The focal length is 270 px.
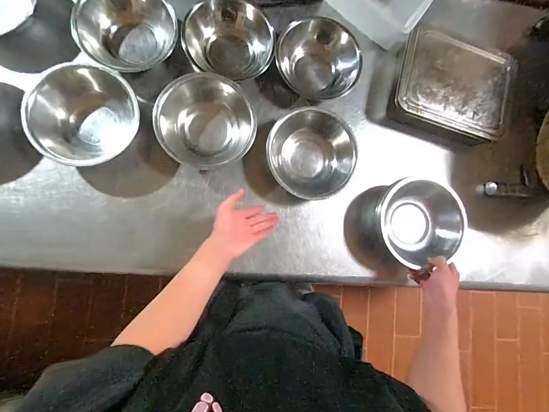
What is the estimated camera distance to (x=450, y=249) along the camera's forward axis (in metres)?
0.583

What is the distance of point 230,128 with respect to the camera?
1.939ft

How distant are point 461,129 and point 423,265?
0.320 metres

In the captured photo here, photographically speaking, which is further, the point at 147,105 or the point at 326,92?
the point at 326,92

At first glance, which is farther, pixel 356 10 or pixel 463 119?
pixel 356 10

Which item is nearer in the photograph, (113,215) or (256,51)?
(113,215)

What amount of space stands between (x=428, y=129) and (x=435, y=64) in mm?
147

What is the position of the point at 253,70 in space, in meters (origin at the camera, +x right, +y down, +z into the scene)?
(-0.046, -0.298, 0.601)

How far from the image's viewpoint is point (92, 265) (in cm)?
55.2

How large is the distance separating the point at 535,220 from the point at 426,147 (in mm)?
338

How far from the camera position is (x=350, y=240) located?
68.9cm

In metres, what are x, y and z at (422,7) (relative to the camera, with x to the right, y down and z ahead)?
(0.343, -0.458, 0.633)

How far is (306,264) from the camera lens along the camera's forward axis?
1.997 ft

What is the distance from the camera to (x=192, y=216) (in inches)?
23.26

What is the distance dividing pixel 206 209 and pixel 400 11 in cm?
64.9

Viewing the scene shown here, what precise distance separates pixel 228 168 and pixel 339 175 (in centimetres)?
24.7

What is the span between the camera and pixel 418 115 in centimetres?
61.0

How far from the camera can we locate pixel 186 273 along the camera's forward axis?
42.4 cm

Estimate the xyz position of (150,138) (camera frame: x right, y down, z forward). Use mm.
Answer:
(-262, -143, 580)

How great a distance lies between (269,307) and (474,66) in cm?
70.5

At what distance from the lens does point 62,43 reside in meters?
0.630
